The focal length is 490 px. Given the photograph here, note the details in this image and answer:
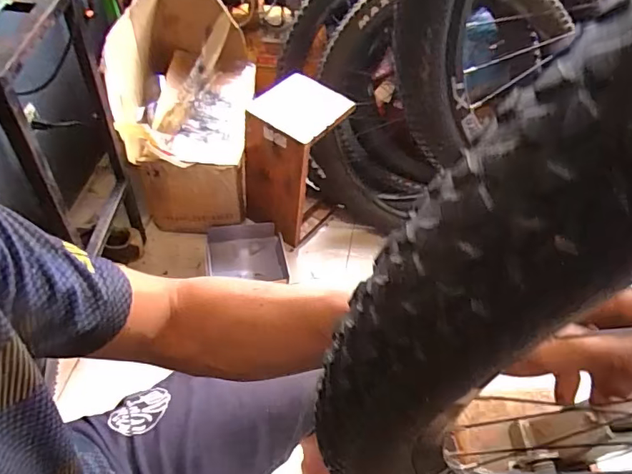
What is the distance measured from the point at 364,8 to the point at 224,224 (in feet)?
2.130

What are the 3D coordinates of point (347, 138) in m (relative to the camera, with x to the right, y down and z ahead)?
(0.090, -0.286, 1.458)

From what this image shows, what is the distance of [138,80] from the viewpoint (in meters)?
1.319

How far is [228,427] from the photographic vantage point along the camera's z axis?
554mm

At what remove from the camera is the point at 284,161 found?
1231mm

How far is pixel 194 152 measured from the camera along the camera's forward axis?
4.078 ft

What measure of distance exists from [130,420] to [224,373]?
22.2 cm

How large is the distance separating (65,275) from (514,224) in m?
0.289

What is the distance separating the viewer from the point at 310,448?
1.003 meters

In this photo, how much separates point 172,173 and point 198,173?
64mm

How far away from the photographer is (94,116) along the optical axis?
1.061m

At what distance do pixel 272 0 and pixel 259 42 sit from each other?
0.118 meters

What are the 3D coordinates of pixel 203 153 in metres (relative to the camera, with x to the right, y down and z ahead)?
(-0.285, -0.208, 1.248)

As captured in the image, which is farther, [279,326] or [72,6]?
[72,6]

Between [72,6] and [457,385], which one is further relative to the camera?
[72,6]

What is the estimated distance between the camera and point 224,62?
1.430 m

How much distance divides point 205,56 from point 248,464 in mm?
1051

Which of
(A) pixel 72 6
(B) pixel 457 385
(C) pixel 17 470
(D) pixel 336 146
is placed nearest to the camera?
(B) pixel 457 385

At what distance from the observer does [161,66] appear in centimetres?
140.5

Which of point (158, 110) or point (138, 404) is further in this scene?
point (158, 110)

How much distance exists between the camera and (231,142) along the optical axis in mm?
1298

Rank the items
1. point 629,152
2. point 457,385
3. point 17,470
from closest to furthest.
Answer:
point 629,152 < point 457,385 < point 17,470

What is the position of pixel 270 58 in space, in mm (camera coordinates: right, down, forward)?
(-140, -537, 1529)
